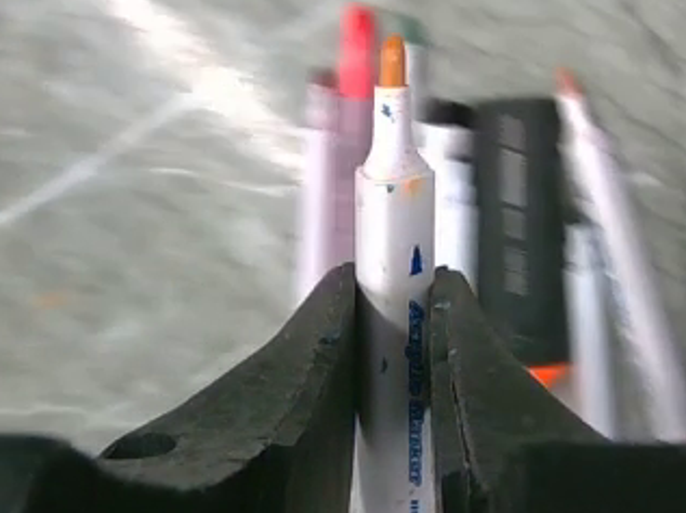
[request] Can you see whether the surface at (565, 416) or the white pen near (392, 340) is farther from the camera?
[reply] white pen near (392, 340)
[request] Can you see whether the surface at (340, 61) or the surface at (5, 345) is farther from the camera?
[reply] surface at (5, 345)
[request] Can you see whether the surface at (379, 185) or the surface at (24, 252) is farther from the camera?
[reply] surface at (24, 252)
